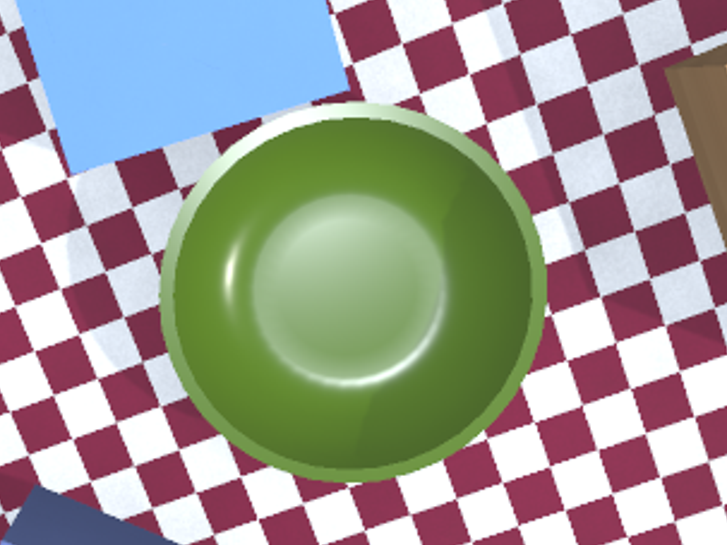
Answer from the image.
* **the point at 425,306 depth estimate:** 260 millimeters.
* **3D dist the bowl at 353,291 to the point at 428,378:** 25 millimeters.
* **lens-to-bowl at 353,291 distance:** 258 millimeters.
* **depth to the point at 567,483:** 273 millimeters.
* **direct distance the point at 25,13–the point at 315,507:** 126 millimeters.
* **shallower of the point at 315,507 and the point at 25,13:** The point at 25,13.
